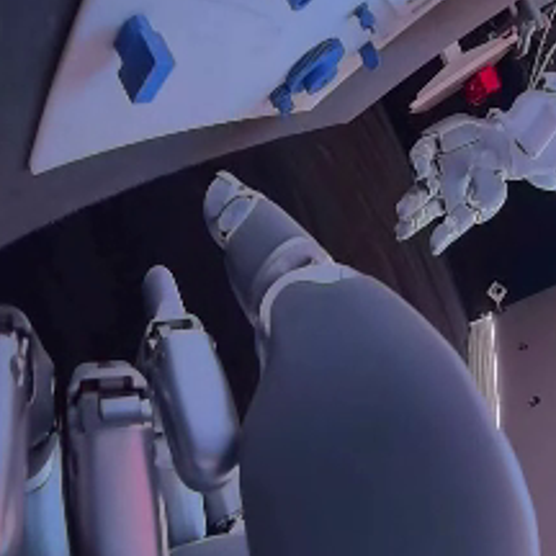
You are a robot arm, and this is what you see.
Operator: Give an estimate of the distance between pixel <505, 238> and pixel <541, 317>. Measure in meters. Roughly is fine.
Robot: 0.60 m
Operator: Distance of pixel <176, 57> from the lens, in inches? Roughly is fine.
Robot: 7 in
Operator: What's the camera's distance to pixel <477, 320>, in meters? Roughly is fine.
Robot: 2.73 m
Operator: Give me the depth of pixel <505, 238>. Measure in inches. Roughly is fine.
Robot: 101 in
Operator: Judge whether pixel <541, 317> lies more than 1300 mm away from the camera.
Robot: yep
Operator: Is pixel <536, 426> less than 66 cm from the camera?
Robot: nope
